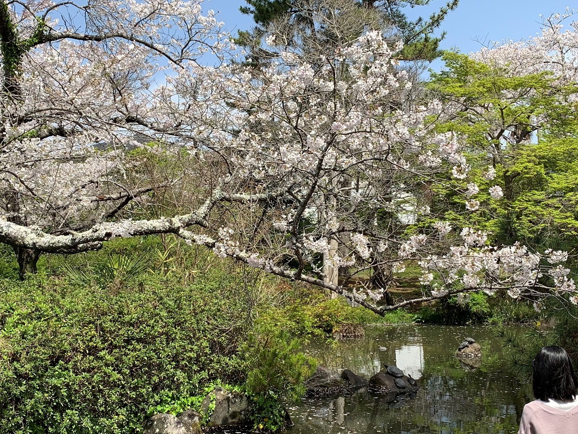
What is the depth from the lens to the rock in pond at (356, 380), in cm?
629.7
